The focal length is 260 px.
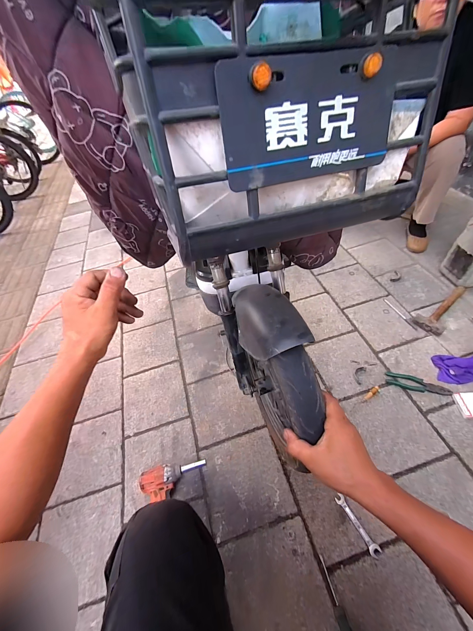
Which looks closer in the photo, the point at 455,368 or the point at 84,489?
the point at 84,489

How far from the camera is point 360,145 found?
9.02 inches

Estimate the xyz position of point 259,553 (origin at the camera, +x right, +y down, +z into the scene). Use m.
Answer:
(0.062, 0.627, 0.684)

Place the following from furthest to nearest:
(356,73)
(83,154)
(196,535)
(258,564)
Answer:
(258,564) → (83,154) → (196,535) → (356,73)

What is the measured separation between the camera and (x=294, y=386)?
406 millimetres

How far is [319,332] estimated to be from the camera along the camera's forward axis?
1134 millimetres

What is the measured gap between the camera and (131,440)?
914 mm

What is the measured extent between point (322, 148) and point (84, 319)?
1.119 ft

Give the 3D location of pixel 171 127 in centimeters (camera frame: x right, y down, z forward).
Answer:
(-4.8, -13.9, 19.2)

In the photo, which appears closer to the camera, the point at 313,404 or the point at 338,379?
the point at 313,404

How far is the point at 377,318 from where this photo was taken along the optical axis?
3.758 ft

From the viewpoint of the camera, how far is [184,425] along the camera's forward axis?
930 millimetres

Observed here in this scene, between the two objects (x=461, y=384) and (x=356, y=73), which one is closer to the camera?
(x=356, y=73)

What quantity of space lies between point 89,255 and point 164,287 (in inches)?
27.51

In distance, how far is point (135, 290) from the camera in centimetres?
144.7

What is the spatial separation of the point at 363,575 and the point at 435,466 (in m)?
0.362

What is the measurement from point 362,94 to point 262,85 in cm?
8.9

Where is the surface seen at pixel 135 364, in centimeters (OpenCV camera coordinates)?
(-43.8, 21.1, 112.2)

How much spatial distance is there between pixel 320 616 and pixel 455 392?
76.2cm

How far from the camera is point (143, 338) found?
1.218m

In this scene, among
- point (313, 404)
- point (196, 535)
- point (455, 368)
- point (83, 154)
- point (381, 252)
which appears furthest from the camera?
point (381, 252)

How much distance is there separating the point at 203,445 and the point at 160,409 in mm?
222

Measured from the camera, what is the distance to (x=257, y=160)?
0.687ft
